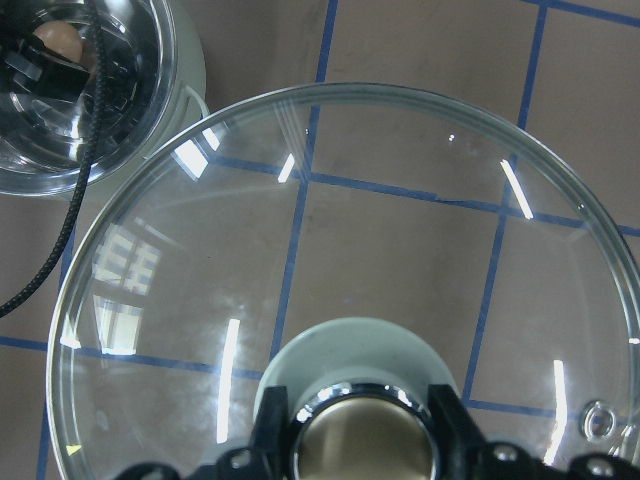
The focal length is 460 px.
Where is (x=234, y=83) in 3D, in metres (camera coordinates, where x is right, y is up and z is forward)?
(-0.100, 0.167, 0.504)

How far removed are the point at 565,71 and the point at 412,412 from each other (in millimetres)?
529

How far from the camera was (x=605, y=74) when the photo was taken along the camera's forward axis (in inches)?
20.91

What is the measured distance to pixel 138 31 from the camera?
44.2cm

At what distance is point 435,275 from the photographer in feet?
1.74

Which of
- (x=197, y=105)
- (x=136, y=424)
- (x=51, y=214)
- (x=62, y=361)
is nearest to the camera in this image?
(x=62, y=361)

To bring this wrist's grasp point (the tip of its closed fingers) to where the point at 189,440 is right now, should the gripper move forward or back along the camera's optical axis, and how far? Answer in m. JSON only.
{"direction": "forward", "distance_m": 0.072}

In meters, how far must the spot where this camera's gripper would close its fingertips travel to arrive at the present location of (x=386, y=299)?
0.37

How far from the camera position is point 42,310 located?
20.22 inches

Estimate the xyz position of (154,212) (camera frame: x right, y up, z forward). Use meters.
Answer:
(-0.077, 0.011, 0.206)

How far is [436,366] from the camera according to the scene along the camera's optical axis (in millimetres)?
151

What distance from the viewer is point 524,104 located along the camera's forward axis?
1.733ft

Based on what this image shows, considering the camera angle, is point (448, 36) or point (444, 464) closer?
point (444, 464)

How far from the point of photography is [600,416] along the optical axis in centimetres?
22.2

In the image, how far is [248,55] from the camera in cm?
50.2

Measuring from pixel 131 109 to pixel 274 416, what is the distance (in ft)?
1.31

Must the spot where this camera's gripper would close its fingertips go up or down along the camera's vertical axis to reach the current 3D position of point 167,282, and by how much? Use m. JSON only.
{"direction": "up", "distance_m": 0.037}

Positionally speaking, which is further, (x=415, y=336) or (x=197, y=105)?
(x=197, y=105)

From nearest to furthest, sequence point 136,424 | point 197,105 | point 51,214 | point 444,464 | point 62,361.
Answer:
1. point 444,464
2. point 62,361
3. point 136,424
4. point 197,105
5. point 51,214

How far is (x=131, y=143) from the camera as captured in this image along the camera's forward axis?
38.2 centimetres

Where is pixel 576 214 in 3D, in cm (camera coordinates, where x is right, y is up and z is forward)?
(10.7, 1.0, 19.7)

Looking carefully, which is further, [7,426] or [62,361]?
[7,426]

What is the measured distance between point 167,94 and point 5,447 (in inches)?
17.88

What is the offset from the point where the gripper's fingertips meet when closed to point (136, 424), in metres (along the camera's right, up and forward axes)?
(-0.099, -0.027, 0.054)

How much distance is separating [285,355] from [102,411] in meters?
0.11

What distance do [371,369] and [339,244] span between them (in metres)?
0.37
